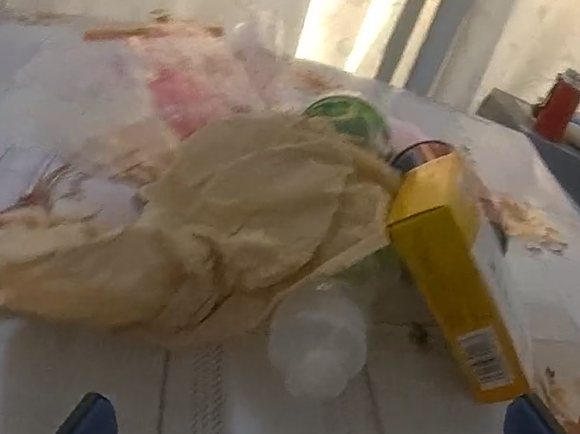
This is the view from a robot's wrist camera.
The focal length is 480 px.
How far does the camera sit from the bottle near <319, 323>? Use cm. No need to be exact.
19 centimeters
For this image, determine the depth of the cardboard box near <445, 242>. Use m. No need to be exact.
0.19 meters
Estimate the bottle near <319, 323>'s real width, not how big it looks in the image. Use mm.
39 millimeters
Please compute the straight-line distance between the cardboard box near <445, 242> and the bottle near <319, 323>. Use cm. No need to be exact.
6 centimeters
